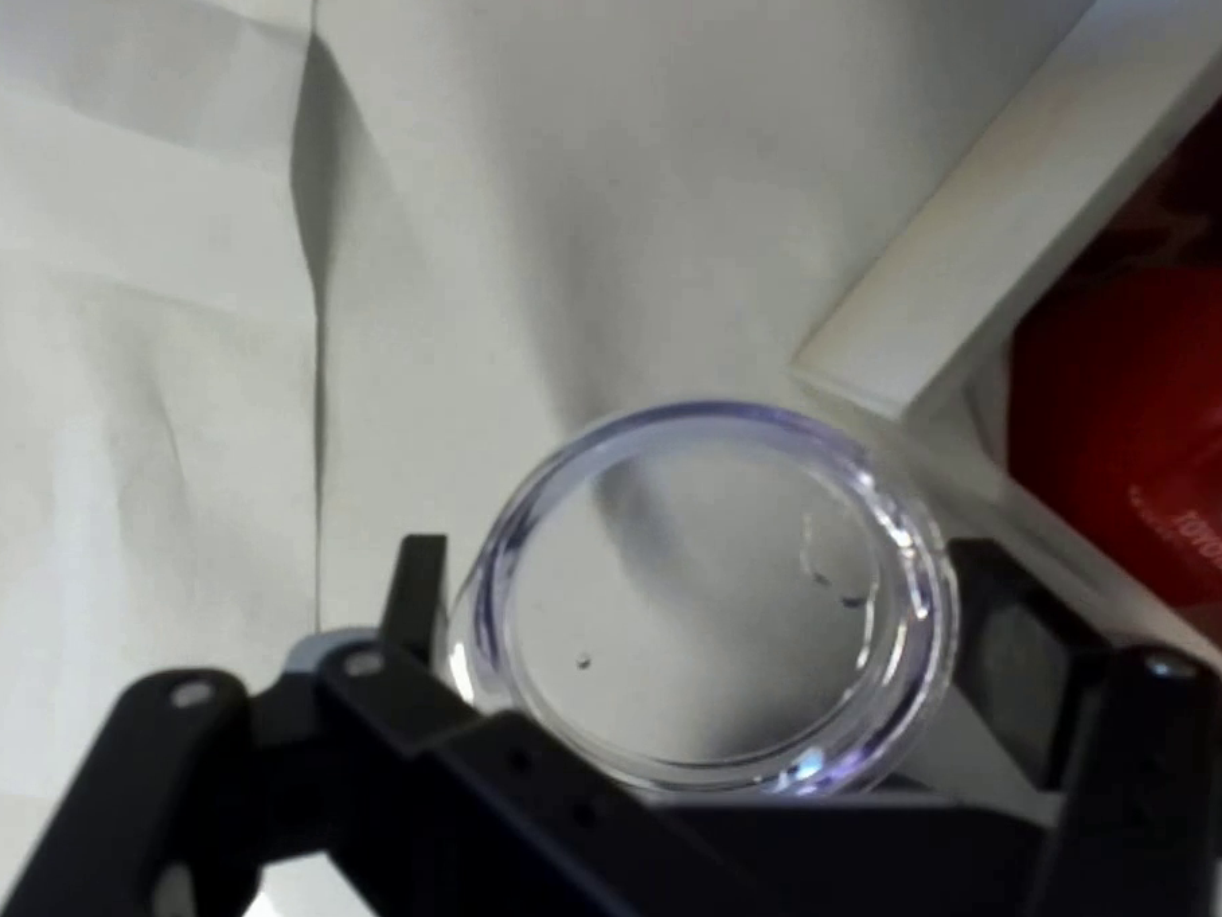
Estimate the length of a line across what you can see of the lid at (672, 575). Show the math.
Physical size ≈ 7.7 cm
Opposite edges: (515, 490), (928, 714)
Size in pixels = sqrt((928 - 515)^2 + (714 - 490)^2) = 470 px
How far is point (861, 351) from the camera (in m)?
0.18
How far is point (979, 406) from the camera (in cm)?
15.4
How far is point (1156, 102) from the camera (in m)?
0.14
